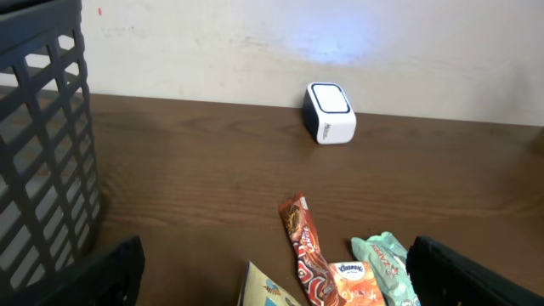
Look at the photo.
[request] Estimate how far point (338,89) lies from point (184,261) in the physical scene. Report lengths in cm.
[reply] 44.9
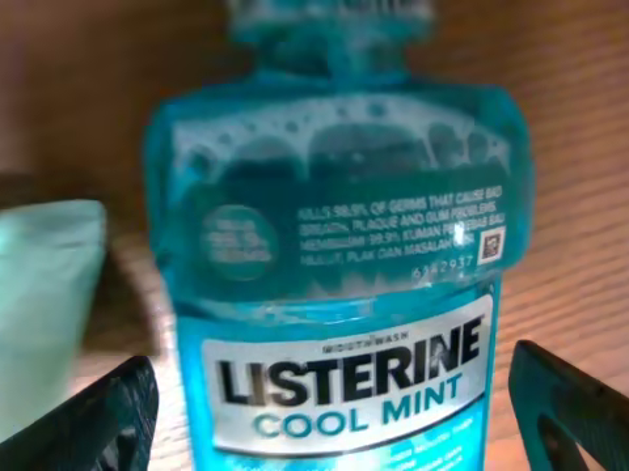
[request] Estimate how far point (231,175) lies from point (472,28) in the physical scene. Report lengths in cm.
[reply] 6.8
